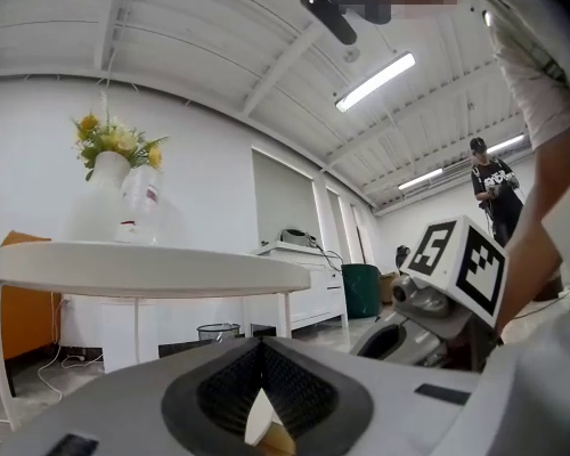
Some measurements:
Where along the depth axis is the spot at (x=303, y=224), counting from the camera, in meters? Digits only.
2.694
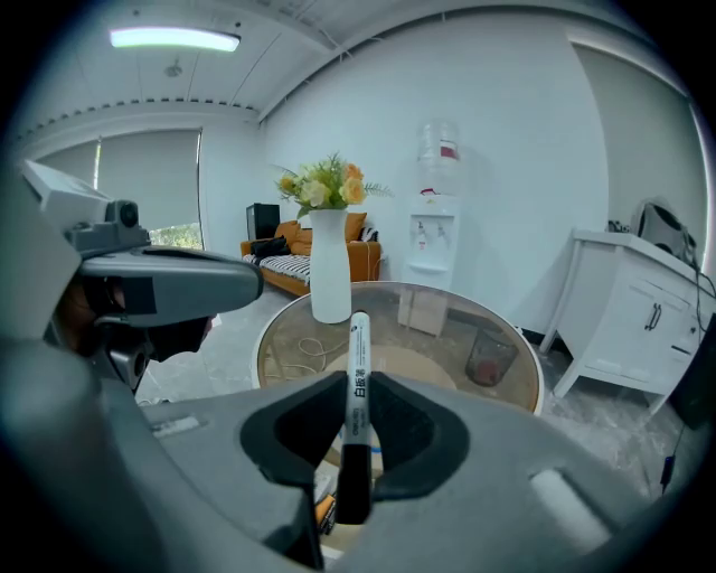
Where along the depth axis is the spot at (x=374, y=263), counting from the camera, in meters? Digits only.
1.420
